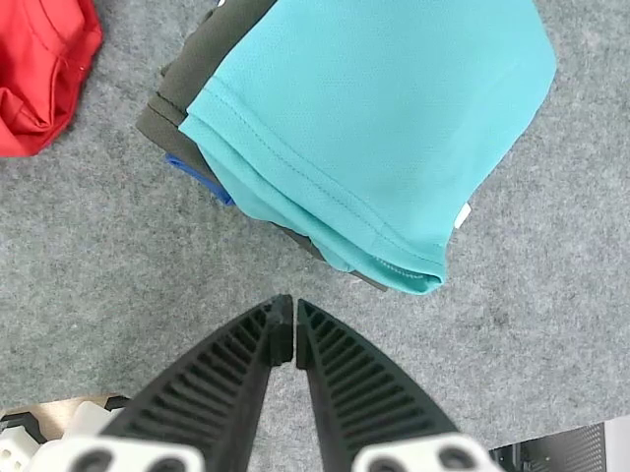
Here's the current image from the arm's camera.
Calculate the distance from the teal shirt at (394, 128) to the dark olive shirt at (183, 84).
96 millimetres
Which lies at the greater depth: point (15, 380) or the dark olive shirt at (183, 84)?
Point (15, 380)
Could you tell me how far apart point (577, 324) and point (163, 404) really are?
347 millimetres
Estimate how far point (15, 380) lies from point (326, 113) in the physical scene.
225 millimetres
